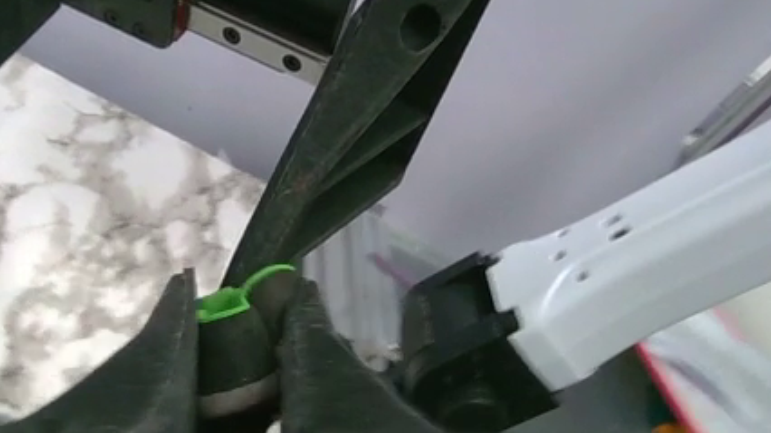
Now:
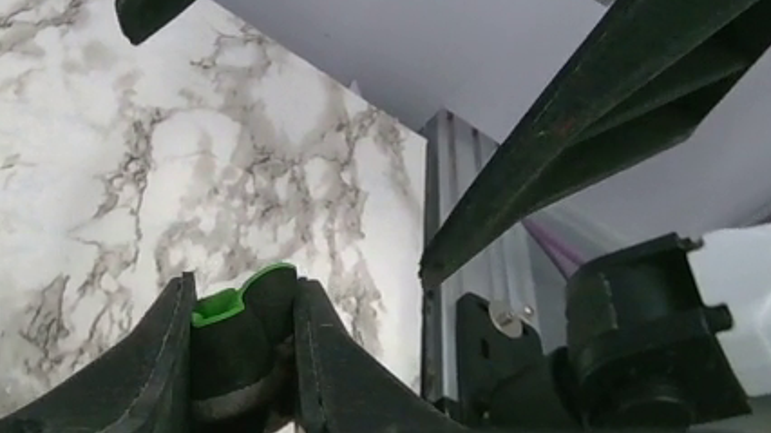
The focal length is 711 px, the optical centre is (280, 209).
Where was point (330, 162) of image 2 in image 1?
[191, 223]
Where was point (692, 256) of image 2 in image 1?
[490, 270]
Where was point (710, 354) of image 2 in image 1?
[507, 355]
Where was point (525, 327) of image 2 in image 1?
[389, 361]
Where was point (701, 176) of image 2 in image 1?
[547, 209]
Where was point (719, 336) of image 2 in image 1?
[510, 337]
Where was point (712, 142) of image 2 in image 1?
[550, 177]
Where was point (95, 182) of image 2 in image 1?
out of view
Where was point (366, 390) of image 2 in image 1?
on the gripper
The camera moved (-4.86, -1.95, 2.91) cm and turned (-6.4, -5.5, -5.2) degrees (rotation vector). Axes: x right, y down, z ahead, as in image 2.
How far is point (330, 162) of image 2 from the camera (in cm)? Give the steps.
In image 1: (191, 223)
Lens distortion: small
Without the rotation = (191, 223) rotated by (6.4, 5.5, 5.2) degrees = (262, 139)
Disparity in x = 262 − 330 = -68 px
Pixels from centre = 262 − 280 = -18 px
Depth = (focal length × move right − pixels from centre × move ahead) / disparity = (711 × (-4.86) − (-18) × 2.91) / (-68) = (-3455.46 − (-52.38)) / (-68) = -3403.08 / (-68) = 50.0 cm
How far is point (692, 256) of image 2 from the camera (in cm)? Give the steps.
In image 1: (490, 270)
Lens distortion: small
Without the rotation = (490, 270) rotated by (6.4, 5.5, 5.2) degrees = (562, 214)
Disparity in x = 562 − 692 = -130 px
Pixels from centre = 562 − 280 = 282 px
Depth = (focal length × move right − pixels from centre × move ahead) / disparity = (711 × (-4.86) − 282 × 2.91) / (-130) = (-3455.46 − 820.62) / (-130) = -4276.08 / (-130) = 32.9 cm
